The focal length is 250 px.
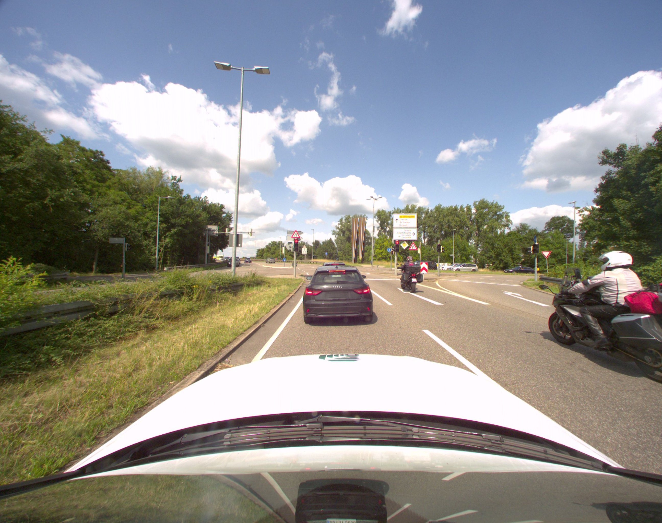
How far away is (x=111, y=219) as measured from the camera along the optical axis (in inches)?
864

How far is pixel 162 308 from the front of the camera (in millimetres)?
5169

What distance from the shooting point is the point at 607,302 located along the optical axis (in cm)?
359

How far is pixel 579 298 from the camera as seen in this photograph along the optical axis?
13.6ft

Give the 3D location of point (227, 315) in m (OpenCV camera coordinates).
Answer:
(-2.71, 1.38, 6.22)

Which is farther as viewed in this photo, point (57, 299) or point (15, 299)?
point (57, 299)

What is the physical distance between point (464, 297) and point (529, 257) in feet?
286

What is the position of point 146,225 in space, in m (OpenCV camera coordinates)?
(-26.38, -4.81, 34.51)

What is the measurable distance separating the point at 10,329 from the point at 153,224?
34.3 m

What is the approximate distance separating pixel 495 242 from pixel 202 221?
79.3 m

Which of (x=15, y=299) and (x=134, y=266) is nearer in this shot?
(x=15, y=299)

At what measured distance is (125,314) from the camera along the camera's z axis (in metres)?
4.54

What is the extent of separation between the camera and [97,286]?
474 cm

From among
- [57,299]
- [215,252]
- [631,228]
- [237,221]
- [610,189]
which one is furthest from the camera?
[215,252]

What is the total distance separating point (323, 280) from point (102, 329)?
13.5 feet

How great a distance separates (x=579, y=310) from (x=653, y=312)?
3.39ft

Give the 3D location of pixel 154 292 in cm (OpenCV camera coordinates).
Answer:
(-410, 72, 560)

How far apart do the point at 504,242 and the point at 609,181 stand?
198 ft

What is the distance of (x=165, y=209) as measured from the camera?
29378 mm

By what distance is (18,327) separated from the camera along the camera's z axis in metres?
2.99

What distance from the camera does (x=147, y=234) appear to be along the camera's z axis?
123 feet

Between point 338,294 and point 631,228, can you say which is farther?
point 631,228

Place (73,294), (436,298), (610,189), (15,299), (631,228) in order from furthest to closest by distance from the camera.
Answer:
(610,189)
(631,228)
(436,298)
(73,294)
(15,299)
